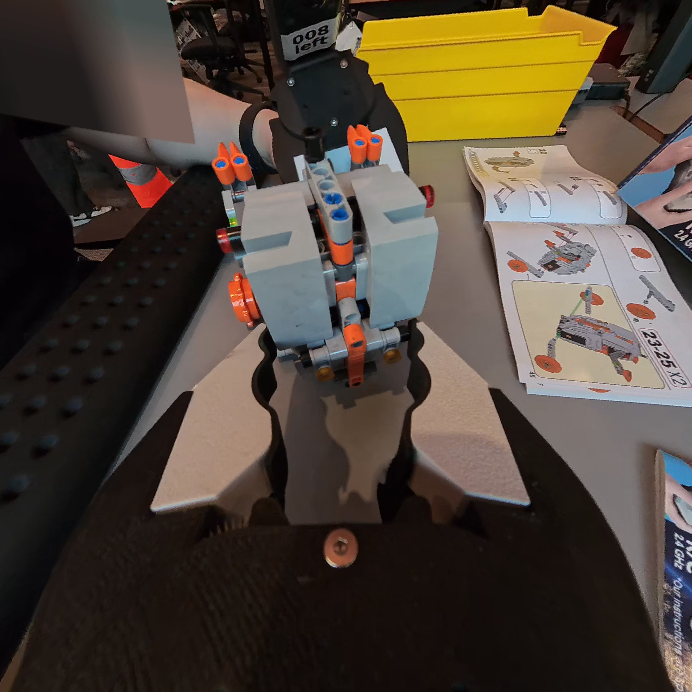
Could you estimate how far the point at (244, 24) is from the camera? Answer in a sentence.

The point at (244, 24) is at a depth of 3022 millimetres.

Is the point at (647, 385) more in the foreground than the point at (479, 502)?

no

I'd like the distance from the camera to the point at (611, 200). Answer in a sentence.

The point at (611, 200) has a depth from the camera of 270 millimetres.

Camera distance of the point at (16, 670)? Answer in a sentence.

From the look of it, the point at (16, 670) is 119 millimetres from the camera.

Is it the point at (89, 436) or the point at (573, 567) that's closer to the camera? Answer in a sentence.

Between the point at (89, 436) and the point at (573, 567), the one that comes first in depth is the point at (573, 567).

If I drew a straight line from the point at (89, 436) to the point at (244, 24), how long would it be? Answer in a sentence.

A string stretched from the point at (89, 436) to the point at (244, 24) would measure 4537 millimetres.

